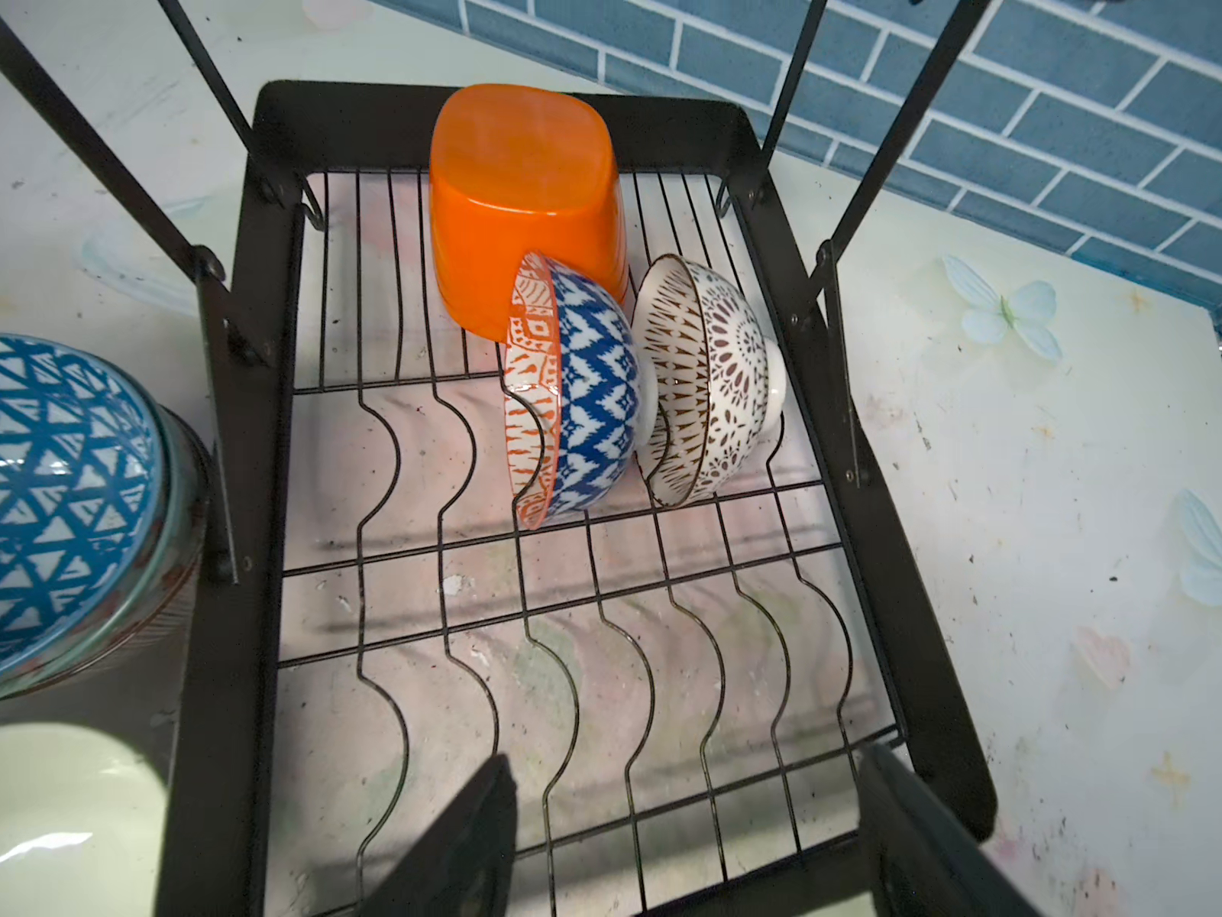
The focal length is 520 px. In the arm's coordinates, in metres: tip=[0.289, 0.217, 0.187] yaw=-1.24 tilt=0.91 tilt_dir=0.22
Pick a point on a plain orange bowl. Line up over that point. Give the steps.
Plain orange bowl: at (524, 166)
Where the gripper would land: (624, 751)
Error right in the image ~ -0.062 m
Error up in the image ~ 0.231 m
Image right, in the arm's axes = (cos(yaw), sin(yaw)) = (cos(-1.24), sin(-1.24)) = (0.325, -0.946)
Image up, in the arm's axes = (-sin(yaw), cos(yaw)) = (0.946, 0.325)
Move = error right * image right + error up * image up = -0.062 * (0.325, -0.946) + 0.231 * (0.946, 0.325) = (0.198, 0.134) m
Goal = tip + move = (0.289, 0.217) + (0.198, 0.134) = (0.487, 0.351) m
Distance to move = sqrt(0.198**2 + 0.134**2) = 0.239 m
Lined up already (within 0.02 m)? 0.239 >= 0.02, so no
